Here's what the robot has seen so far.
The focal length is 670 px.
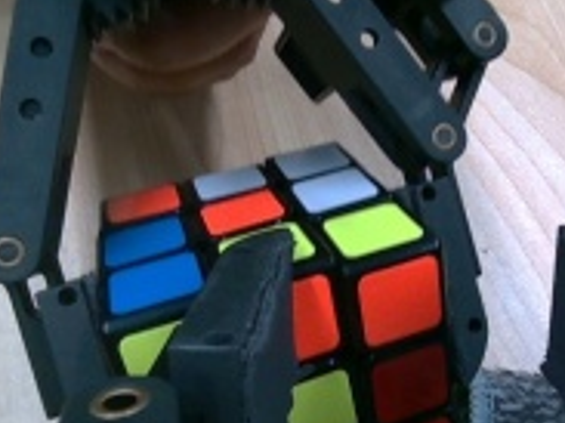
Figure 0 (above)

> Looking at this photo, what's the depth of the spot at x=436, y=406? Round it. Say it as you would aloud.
twelve centimetres
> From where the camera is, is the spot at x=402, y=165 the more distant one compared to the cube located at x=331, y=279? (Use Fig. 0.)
yes
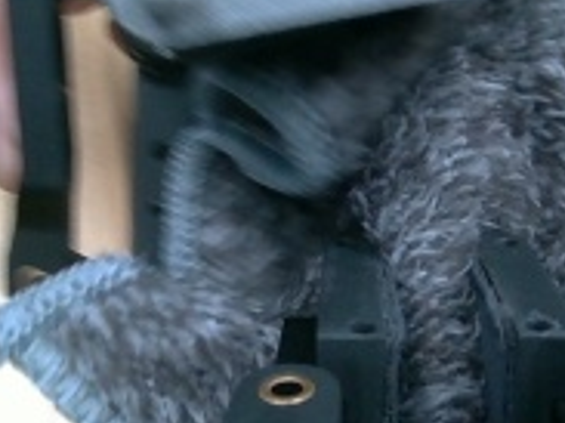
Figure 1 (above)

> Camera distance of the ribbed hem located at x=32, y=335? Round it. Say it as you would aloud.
nine centimetres
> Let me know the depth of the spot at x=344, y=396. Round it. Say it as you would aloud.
seven centimetres
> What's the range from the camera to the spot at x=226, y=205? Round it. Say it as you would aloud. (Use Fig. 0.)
twelve centimetres
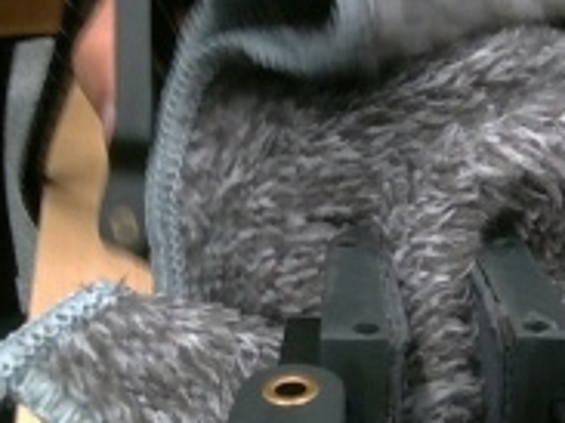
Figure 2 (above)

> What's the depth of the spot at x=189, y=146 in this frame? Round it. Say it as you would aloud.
thirteen centimetres
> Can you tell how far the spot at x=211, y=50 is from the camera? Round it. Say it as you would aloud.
eleven centimetres
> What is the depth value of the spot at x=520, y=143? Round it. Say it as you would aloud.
nine centimetres
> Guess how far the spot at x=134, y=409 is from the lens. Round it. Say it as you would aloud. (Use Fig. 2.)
nine centimetres
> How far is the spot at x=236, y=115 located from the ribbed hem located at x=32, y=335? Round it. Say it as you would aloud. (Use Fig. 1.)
four centimetres
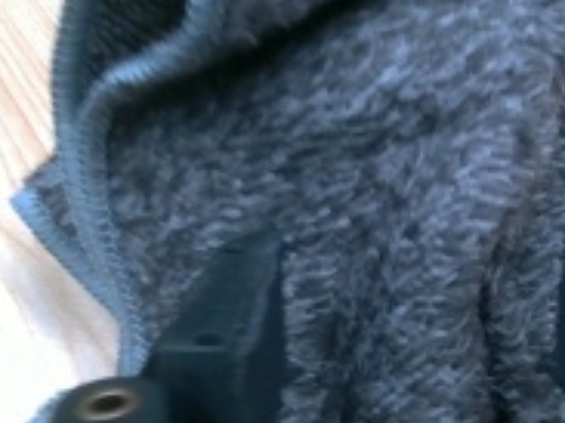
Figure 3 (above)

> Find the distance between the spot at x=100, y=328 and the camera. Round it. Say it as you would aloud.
sixteen centimetres
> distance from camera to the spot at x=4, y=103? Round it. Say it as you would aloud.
twenty centimetres
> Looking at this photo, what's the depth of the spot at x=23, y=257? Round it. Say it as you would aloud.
seventeen centimetres
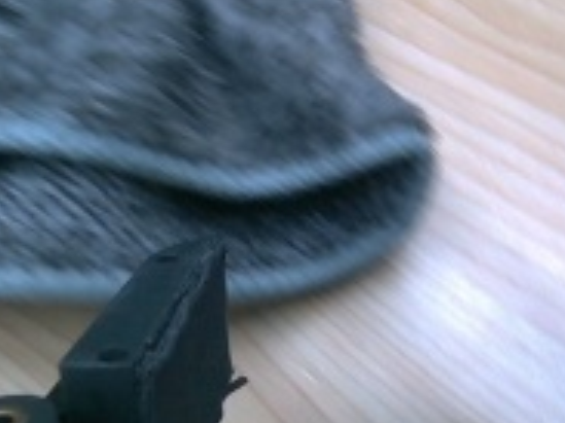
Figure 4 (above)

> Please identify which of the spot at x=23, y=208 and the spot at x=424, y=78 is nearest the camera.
the spot at x=23, y=208
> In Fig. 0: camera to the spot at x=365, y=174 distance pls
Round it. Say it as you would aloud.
thirteen centimetres
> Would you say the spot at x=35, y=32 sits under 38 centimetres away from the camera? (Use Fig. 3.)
yes
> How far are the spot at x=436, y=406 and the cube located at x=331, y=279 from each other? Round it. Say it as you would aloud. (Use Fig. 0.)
four centimetres
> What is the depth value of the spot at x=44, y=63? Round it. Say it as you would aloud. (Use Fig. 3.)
twenty-one centimetres
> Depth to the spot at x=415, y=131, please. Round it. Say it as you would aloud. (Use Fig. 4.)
twelve centimetres
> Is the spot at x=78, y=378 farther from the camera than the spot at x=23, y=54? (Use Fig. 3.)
no
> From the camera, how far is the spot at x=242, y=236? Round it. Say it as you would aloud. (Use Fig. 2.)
ten centimetres
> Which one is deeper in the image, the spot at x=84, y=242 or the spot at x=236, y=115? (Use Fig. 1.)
the spot at x=84, y=242
